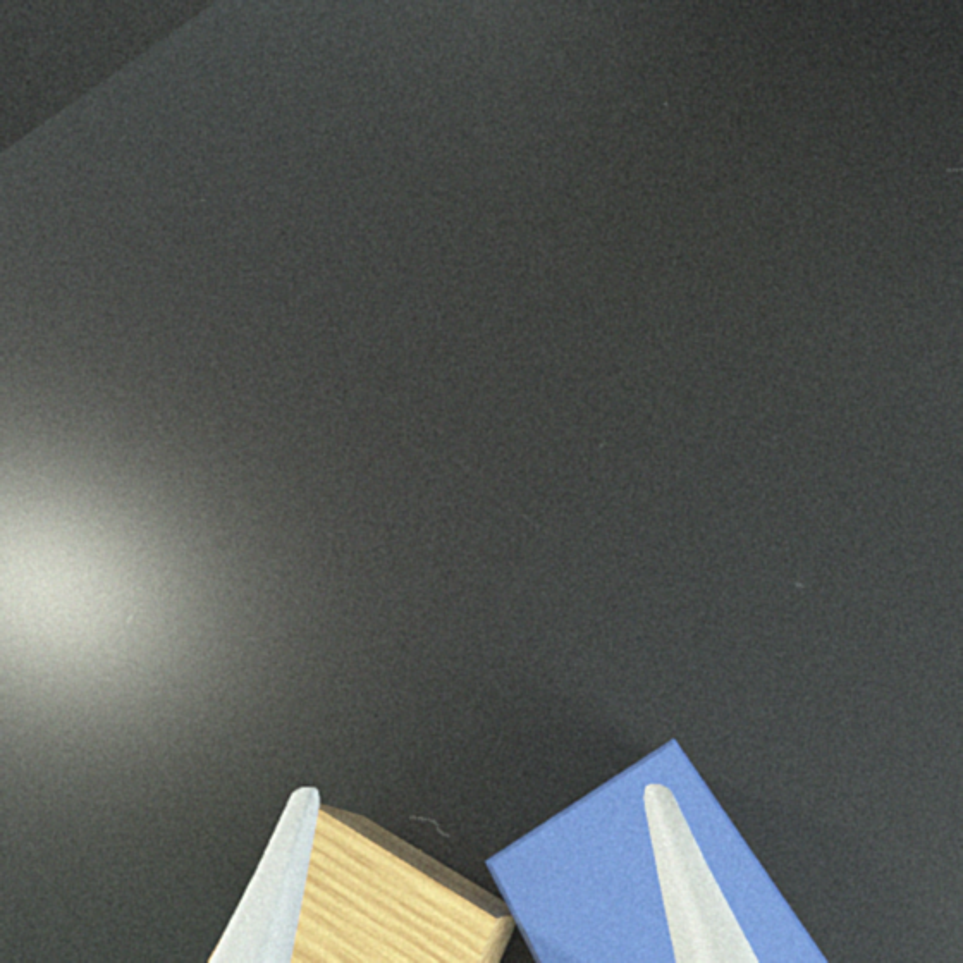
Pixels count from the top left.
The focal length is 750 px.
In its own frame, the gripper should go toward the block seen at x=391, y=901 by 0.9 inches left and 2.4 inches down.
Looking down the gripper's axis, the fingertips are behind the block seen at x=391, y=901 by 0.8 inches.
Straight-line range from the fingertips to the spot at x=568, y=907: 3.0 inches.
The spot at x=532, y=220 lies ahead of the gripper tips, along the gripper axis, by 11.3 inches.
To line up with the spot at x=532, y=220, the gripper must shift right.
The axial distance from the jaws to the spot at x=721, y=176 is 11.5 inches.
